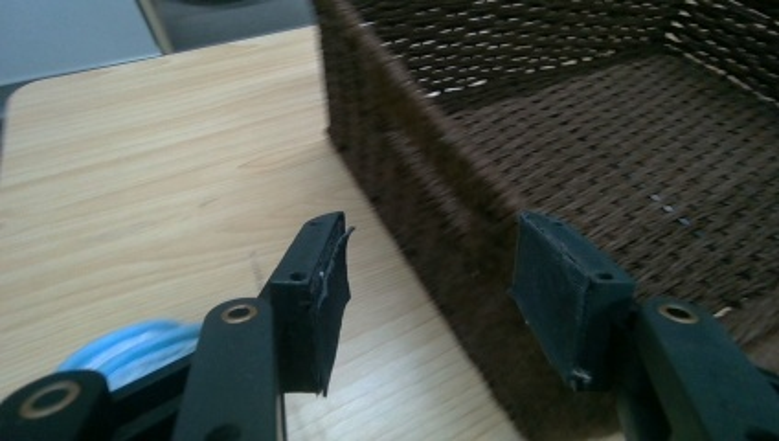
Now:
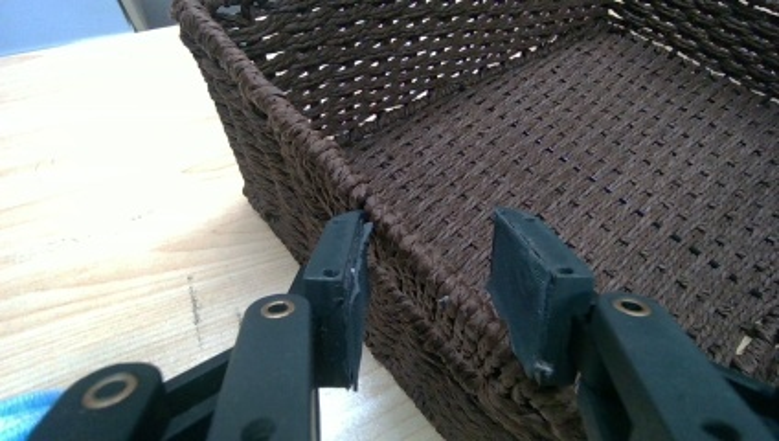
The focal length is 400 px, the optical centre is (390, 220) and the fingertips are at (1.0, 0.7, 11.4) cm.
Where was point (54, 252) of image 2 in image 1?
[137, 232]
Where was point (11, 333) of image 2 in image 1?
[108, 296]
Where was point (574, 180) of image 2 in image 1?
[597, 165]
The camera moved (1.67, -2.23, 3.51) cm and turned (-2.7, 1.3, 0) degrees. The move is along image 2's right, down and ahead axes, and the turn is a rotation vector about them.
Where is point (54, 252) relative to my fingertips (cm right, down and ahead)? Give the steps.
Match in image 1: (137, 232)
Lens distortion: small
With the camera's turn undone = (137, 232) rotated by (2.7, -1.3, 0) degrees = (124, 213)
Shift in x = 124 - 54 = 70 px
Pixels from centre = 124 - 390 = -266 px
Depth = (focal length · move right - pixels from centre · move ahead) / shift = (400 · 1.67 - (-266) · 3.51) / 70 = (668 - (-933.66)) / 70 = 1601.66 / 70 = 22.9 cm
Right of the camera ≈ -19.5 cm
Down from the camera ≈ 1.8 cm
Offset = (right, down, depth) - fingertips = (-19.5, 1.8, 22.9) - (1.0, 0.7, 11.4) = (-20.5, 1.1, 11.5) cm
Is that point where the fingertips would close? no
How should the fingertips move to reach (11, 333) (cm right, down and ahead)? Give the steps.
Match in image 1: (108, 296)
Lens distortion: small
With the camera's turn undone = (108, 296) rotated by (2.7, -1.3, 0) degrees = (96, 278)
Shift in x = 96 - 11 = 85 px
Pixels from centre = 96 - 390 = -294 px
Depth = (focal length · move right - pixels from centre · move ahead) / shift = (400 · 1.67 - (-294) · 3.51) / 85 = (668 - (-1031.94)) / 85 = 1699.94 / 85 = 20.0 cm
Right of the camera ≈ -19.1 cm
Down from the camera ≈ 5.7 cm
Offset = (right, down, depth) - fingertips = (-19.1, 5.7, 20.0) - (1.0, 0.7, 11.4) = (-20.1, 5.0, 8.6) cm
Is that point where the fingertips would close? no
